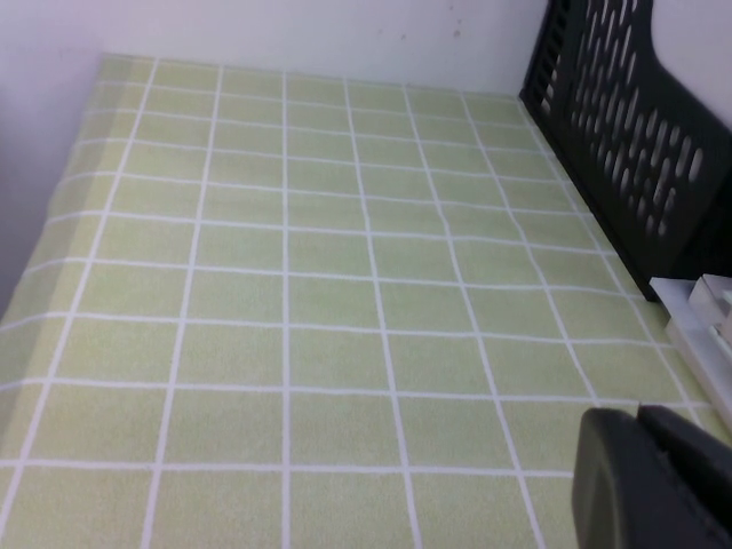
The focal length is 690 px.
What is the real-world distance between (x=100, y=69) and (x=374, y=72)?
21.7cm

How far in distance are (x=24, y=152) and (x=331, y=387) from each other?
43.5cm

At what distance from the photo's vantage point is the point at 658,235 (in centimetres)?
40.2

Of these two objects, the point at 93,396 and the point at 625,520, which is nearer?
the point at 625,520

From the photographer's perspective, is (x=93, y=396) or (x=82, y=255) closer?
(x=93, y=396)

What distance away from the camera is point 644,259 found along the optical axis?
413 mm

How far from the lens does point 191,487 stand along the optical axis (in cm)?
27.0

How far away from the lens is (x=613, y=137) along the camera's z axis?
45.5 centimetres

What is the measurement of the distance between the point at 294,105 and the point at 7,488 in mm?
357

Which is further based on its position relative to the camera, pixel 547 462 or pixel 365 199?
pixel 365 199

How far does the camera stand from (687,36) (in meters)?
0.381

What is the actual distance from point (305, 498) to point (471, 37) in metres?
0.428

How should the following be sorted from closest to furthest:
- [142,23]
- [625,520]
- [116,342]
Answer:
[625,520] → [116,342] → [142,23]

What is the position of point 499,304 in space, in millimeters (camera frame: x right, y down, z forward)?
(72, 13, 382)

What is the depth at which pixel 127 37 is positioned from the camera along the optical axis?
0.554 metres

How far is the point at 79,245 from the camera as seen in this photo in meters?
0.372

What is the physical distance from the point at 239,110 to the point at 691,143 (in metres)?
0.307

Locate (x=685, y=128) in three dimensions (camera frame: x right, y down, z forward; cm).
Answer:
(17.2, -8.3, 38.2)

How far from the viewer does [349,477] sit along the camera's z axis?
283 mm

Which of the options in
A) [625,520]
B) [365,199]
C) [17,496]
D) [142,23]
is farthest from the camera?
[142,23]

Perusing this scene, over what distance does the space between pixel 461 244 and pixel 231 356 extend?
6.51 inches

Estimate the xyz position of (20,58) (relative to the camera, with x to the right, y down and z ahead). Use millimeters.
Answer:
(-276, -176, 555)

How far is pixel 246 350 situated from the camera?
32.9cm
